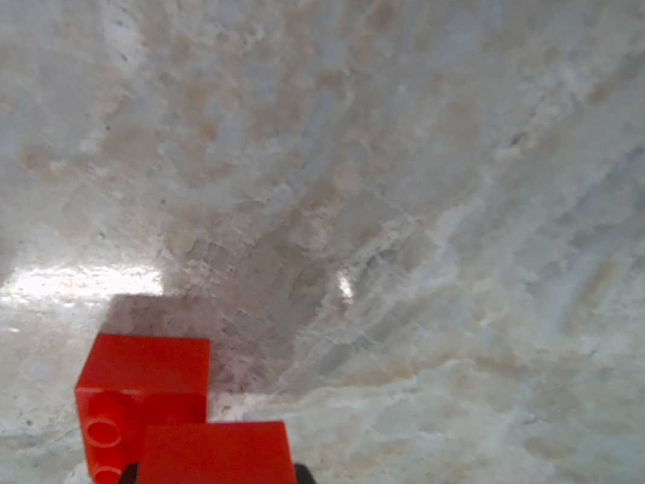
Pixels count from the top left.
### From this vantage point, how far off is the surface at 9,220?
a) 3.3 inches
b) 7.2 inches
a

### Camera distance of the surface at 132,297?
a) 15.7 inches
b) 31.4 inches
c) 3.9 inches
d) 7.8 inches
c

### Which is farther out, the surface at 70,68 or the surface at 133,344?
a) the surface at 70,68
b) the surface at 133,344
b

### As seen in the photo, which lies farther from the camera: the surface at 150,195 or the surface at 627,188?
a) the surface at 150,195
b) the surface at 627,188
b

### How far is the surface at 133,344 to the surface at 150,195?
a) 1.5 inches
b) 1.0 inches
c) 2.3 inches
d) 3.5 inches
a

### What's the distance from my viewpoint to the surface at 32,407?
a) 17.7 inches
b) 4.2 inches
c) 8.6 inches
b

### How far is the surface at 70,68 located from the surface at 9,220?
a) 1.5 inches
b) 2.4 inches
a

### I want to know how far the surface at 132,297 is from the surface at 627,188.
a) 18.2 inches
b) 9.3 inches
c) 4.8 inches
c

